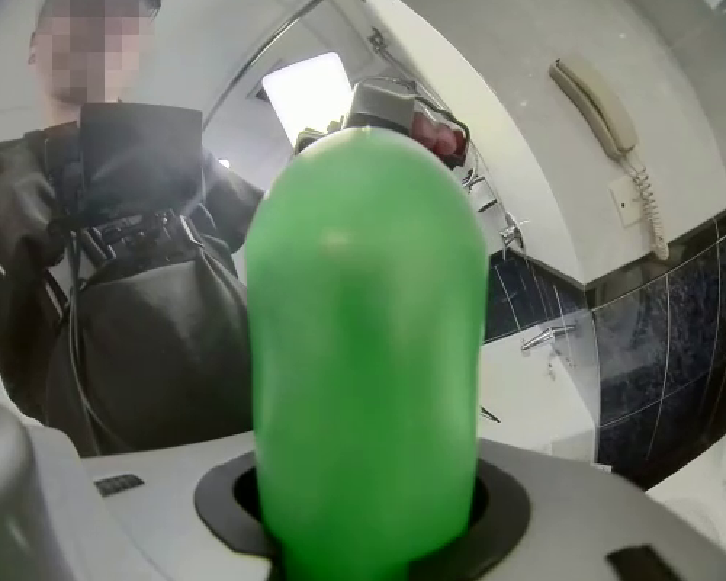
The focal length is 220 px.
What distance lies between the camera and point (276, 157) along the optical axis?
1.50 m

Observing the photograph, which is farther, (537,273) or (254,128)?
(254,128)

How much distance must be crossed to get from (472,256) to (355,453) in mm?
64

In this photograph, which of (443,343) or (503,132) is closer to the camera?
(443,343)

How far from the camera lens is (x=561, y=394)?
2.003 ft

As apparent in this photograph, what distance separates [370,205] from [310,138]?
16.1cm

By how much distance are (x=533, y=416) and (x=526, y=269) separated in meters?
0.60

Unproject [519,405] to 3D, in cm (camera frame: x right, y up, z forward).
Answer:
(66.5, -47.8, 73.6)

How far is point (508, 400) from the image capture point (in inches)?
31.54

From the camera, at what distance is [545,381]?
71.5 cm

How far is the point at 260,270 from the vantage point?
6.1cm

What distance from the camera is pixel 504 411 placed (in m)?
0.78

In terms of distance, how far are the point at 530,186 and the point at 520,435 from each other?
858 mm

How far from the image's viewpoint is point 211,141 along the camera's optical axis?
1.27m

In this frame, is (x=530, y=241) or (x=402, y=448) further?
(x=530, y=241)

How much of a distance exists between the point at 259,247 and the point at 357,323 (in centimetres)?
3.8

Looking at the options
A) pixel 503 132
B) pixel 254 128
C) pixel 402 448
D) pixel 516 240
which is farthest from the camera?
pixel 254 128

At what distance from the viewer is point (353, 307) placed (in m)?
0.05

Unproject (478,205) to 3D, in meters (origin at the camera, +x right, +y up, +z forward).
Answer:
(0.457, 0.345, 0.796)

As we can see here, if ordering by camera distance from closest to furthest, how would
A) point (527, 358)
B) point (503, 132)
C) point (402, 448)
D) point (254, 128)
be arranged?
point (402, 448) → point (503, 132) → point (527, 358) → point (254, 128)

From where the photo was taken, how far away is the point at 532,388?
74.6cm

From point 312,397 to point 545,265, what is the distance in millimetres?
775

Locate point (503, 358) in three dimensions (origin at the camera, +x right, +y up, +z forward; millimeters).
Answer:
(756, -353, 1027)
